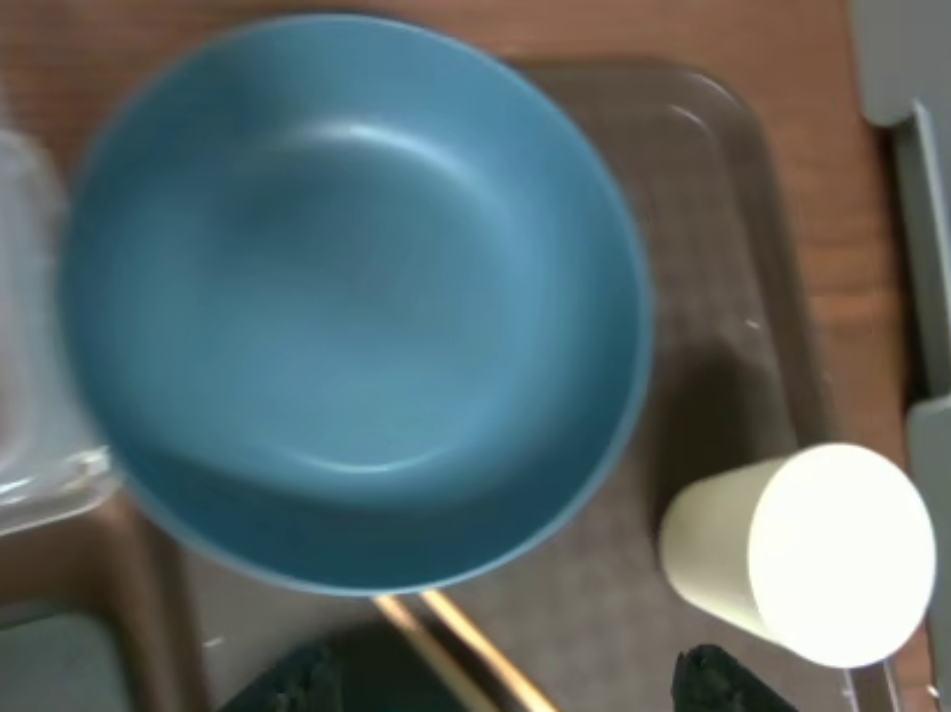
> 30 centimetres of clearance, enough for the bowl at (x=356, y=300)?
Yes.
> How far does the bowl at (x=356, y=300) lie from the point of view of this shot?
300 millimetres.
